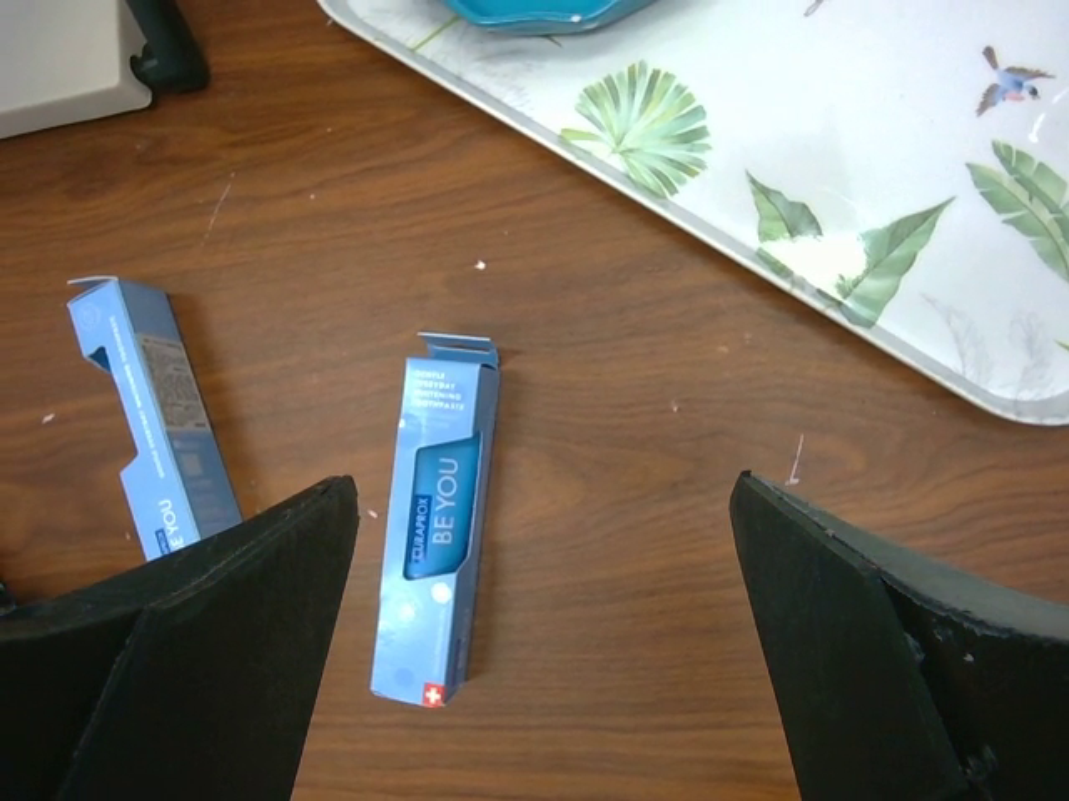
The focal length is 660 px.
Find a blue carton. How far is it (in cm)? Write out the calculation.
Pixel: (451, 384)
Endpoints: (415, 703), (456, 337)
Size in pixels = sqrt((456 - 415)**2 + (703 - 337)**2) = 368 px
Physical size ~ 17.2 cm
Depth = focal length * physical size / size in pixels = 660 * 17.2 / 368 = 30.8 cm
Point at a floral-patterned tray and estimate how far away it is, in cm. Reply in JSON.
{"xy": [866, 151], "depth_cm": 29.7}
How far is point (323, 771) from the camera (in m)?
0.34
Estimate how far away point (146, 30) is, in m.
0.34
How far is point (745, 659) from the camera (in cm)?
30.4
